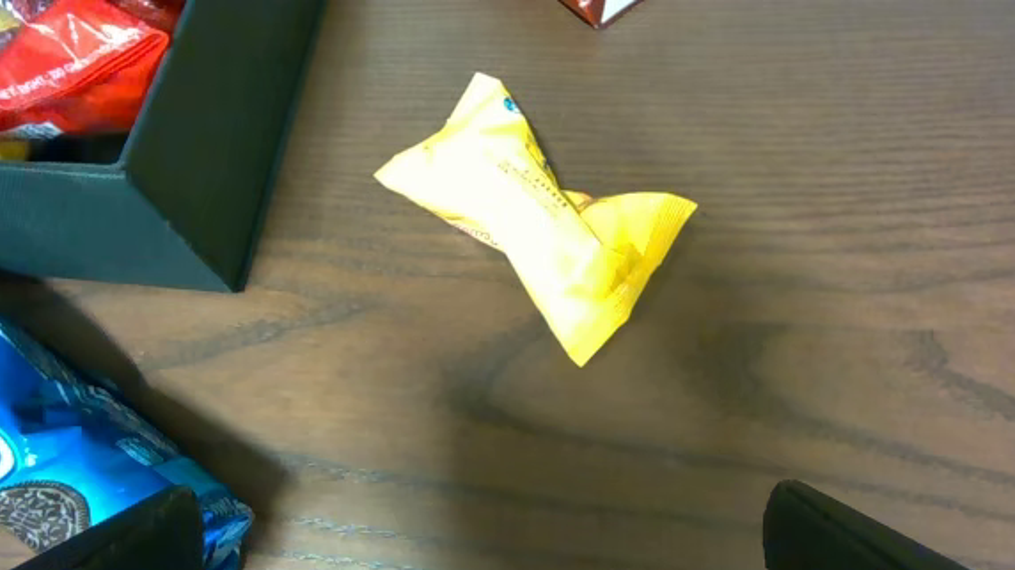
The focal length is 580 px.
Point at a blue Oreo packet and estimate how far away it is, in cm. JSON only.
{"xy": [23, 428], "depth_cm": 16.7}
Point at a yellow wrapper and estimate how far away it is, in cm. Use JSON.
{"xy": [582, 245], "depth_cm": 18.6}
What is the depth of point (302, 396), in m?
0.209
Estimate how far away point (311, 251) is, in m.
0.232
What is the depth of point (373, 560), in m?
0.188
